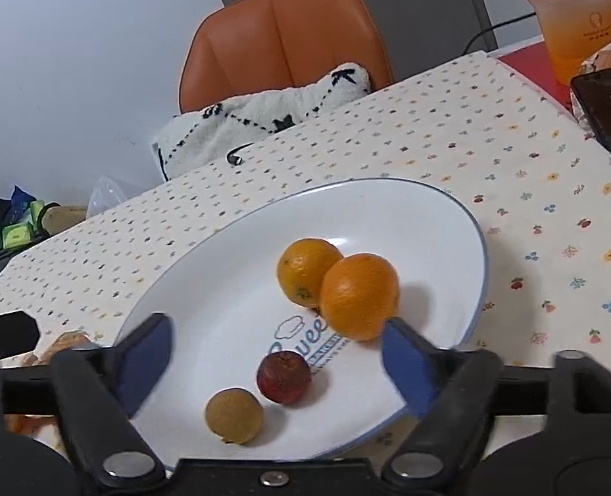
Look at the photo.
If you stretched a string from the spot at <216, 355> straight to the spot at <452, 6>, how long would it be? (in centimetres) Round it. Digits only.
168
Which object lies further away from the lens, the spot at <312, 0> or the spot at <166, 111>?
spot at <166, 111>
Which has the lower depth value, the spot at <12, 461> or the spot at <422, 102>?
spot at <12, 461>
